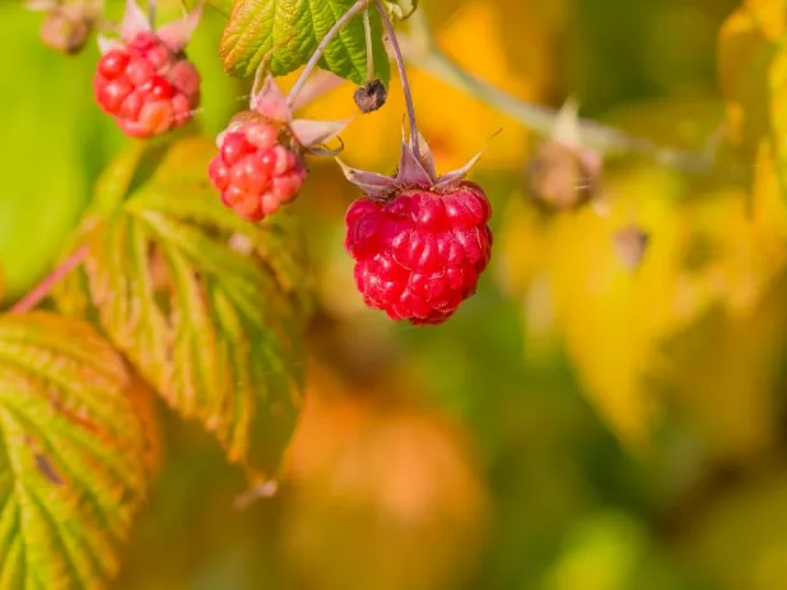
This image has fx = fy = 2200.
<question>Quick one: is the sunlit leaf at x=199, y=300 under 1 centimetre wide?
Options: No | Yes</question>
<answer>No</answer>
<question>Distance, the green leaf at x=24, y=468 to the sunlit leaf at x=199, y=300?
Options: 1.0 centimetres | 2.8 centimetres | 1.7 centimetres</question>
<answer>2.8 centimetres</answer>
